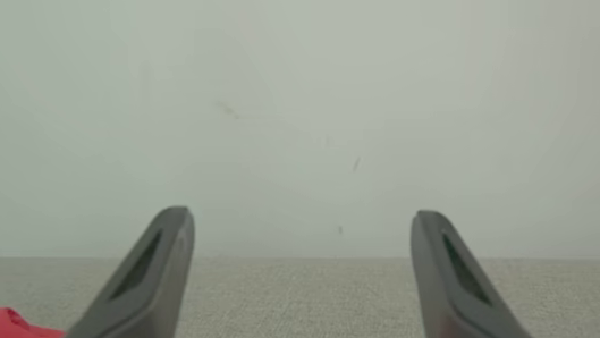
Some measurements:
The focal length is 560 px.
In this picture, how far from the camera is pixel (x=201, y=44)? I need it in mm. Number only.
641
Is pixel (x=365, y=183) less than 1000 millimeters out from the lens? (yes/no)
Yes
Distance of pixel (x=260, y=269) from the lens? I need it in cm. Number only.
45.5
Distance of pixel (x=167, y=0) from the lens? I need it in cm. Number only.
62.7
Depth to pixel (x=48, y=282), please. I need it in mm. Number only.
479
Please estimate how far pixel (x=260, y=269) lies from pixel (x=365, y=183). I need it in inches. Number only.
10.0
